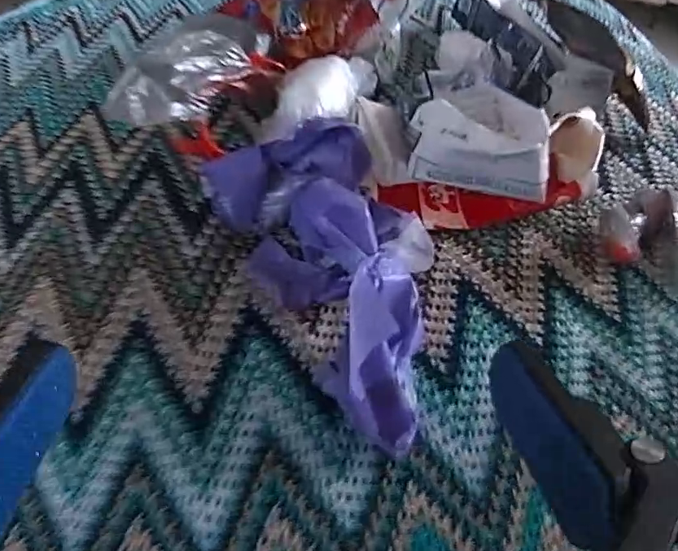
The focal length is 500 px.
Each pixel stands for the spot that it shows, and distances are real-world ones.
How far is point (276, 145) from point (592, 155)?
151 millimetres

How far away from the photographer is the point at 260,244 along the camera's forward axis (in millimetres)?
189

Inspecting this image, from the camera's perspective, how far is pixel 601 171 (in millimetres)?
249

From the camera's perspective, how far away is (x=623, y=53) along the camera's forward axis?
221 mm

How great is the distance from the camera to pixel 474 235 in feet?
0.701

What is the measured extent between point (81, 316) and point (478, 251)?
0.531ft

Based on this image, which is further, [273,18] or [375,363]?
[273,18]

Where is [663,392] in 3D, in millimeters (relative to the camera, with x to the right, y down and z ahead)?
(134, 53, 171)

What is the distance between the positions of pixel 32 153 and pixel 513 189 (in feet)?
0.741

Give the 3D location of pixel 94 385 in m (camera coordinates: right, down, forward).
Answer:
(-0.083, 0.041, 0.156)

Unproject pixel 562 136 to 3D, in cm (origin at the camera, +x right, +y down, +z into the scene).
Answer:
(10.7, -6.1, 21.2)

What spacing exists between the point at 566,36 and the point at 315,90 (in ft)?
0.542

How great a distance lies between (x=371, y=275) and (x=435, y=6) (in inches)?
11.93

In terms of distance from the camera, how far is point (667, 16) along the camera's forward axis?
1684 millimetres

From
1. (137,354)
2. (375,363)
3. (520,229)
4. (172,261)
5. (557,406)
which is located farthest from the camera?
(520,229)

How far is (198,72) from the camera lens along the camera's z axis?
0.182 metres

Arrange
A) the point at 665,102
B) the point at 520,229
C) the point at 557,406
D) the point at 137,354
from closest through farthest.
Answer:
the point at 557,406
the point at 137,354
the point at 520,229
the point at 665,102

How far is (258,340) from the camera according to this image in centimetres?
17.5

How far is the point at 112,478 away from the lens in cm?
13.9

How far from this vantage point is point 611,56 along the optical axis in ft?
0.745

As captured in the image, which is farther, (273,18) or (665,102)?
(665,102)

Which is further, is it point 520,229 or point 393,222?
point 520,229

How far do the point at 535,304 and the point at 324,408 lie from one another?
0.312ft
